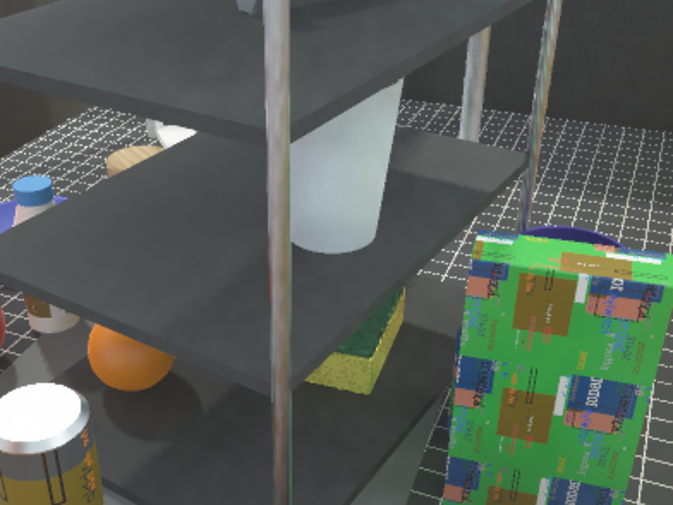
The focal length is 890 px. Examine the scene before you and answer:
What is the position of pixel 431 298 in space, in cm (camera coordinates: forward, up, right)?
(76.6, -3.9, 8.1)

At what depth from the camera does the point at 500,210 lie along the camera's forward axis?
0.935m

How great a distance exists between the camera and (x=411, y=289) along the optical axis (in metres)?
0.777

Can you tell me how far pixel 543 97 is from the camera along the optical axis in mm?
669

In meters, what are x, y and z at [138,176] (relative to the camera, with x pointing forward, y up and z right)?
(0.653, 0.057, -0.147)

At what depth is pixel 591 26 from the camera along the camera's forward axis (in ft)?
3.616

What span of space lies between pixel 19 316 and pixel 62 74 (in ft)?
1.196

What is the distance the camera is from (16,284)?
20.62 inches

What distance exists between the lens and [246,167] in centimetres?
66.9

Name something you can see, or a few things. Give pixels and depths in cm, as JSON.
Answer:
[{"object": "can", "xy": [52, 502], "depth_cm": 42.6}, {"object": "box", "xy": [555, 378], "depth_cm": 49.6}]

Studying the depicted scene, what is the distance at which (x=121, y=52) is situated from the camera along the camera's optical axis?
1.535 feet

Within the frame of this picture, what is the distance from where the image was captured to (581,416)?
0.503m

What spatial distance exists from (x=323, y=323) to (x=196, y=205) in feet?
0.557

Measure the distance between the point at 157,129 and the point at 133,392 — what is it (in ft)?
1.714

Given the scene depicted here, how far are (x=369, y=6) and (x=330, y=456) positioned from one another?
0.951ft
